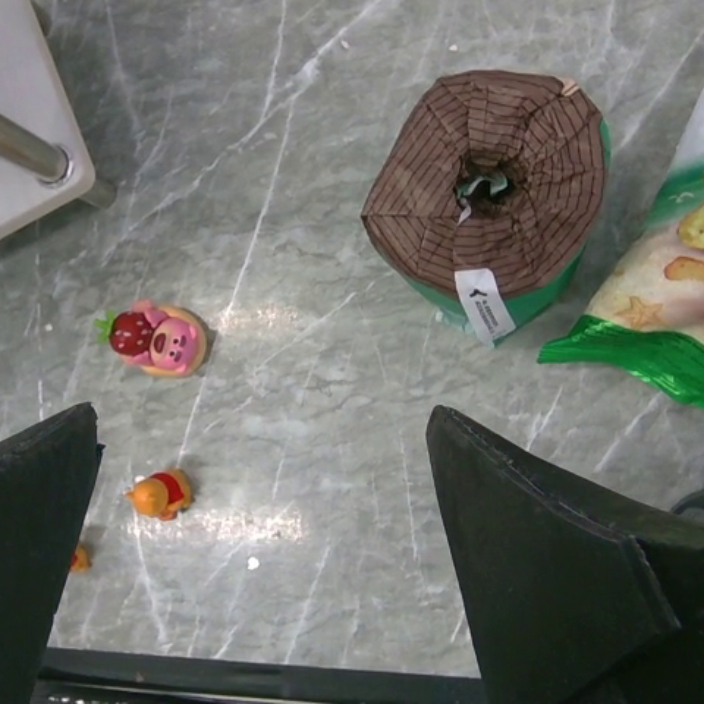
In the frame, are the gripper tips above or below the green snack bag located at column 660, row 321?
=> below
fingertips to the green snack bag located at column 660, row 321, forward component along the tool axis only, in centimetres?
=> 12.2
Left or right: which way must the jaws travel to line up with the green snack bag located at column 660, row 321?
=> right
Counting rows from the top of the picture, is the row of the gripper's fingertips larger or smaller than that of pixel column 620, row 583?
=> smaller
